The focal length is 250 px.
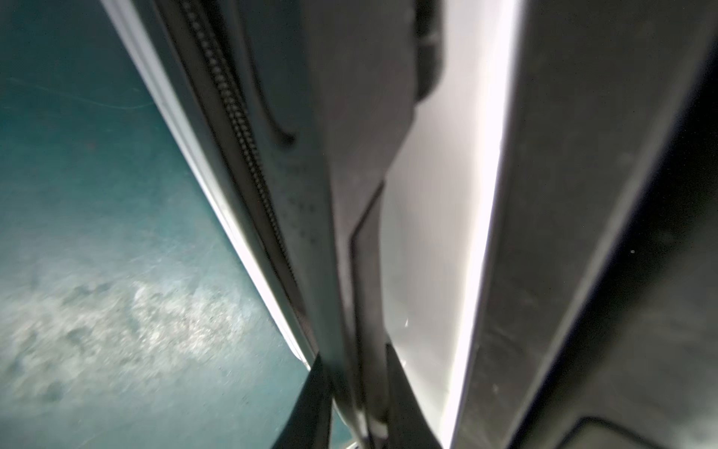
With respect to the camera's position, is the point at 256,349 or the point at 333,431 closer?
the point at 333,431

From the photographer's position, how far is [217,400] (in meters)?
0.210

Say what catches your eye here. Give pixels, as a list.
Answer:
- zipper [241, 128]

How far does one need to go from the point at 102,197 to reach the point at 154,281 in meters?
0.054

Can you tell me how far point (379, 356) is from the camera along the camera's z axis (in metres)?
0.073

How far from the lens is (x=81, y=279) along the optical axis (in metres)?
0.133

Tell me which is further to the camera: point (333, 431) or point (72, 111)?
point (72, 111)

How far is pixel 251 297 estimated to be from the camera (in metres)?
0.210

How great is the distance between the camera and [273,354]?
0.798ft

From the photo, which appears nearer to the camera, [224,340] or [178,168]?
[178,168]

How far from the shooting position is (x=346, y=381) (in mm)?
73

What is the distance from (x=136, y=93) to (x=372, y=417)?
0.568 ft

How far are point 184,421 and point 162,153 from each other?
0.618 feet

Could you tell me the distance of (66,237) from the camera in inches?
4.92

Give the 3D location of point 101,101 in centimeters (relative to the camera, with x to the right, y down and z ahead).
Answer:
(-12.5, -5.4, 12.2)

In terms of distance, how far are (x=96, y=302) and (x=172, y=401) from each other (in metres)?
0.093

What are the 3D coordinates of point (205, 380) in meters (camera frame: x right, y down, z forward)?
(-0.119, 0.118, 0.198)

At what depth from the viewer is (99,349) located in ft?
0.476
